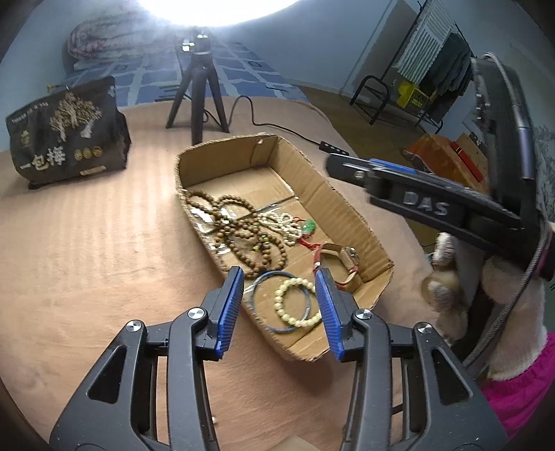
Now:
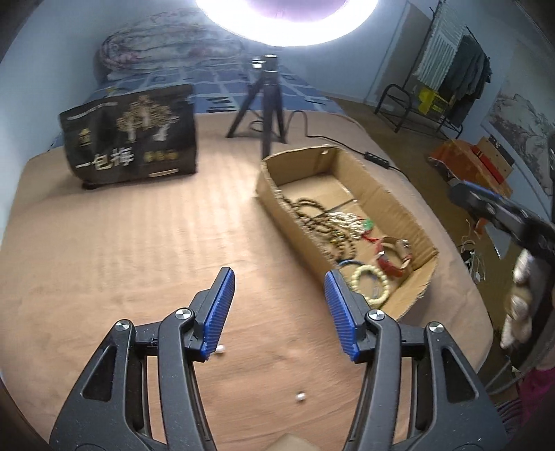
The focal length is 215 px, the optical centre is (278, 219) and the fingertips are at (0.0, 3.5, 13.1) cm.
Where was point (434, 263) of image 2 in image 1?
[388, 277]
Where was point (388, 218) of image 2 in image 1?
[333, 220]
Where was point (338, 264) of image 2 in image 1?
[259, 276]
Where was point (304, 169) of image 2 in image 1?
[236, 161]
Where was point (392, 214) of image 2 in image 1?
[338, 215]
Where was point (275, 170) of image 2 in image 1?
[198, 164]
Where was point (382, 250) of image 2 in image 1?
[320, 260]
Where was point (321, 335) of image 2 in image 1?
[236, 357]
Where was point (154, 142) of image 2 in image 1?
[82, 140]
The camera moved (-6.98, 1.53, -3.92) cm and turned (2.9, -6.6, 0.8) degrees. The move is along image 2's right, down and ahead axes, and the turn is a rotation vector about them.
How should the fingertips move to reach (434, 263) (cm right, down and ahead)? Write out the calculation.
In image 1: (388, 277)
Lens distortion: too large to triangulate
Depth by eye ≈ 23.7 cm
Right of the camera ≈ 21.9 cm
Down from the camera ≈ 6.3 cm
Offset = (right, down, depth) − fingertips = (21.9, 6.3, 23.7) − (0.0, 3.5, 13.1) = (21.9, 2.8, 10.6) cm
Is that point where the fingertips would close? no
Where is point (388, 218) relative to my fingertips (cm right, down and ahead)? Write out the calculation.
In image 1: (333, 220)
Lens distortion: too large to triangulate
Depth by eye ≈ 31.2 cm
Right of the camera ≈ 17.6 cm
Down from the camera ≈ -0.1 cm
Offset = (right, down, depth) − fingertips = (17.6, -0.1, 31.2) − (0.0, 3.5, 13.1) = (17.6, -3.6, 18.1) cm
Is that point where the fingertips would close? no
